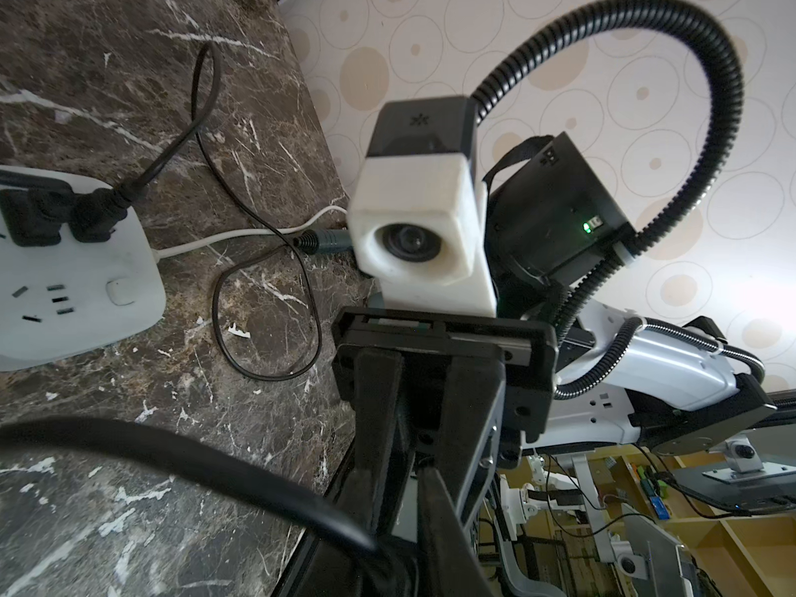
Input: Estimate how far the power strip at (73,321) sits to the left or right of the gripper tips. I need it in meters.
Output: Left 0.174 meters.
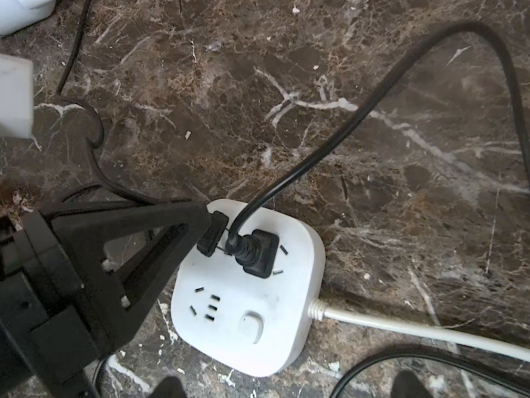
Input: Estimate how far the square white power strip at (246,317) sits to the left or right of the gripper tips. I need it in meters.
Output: Left 0.026 meters.
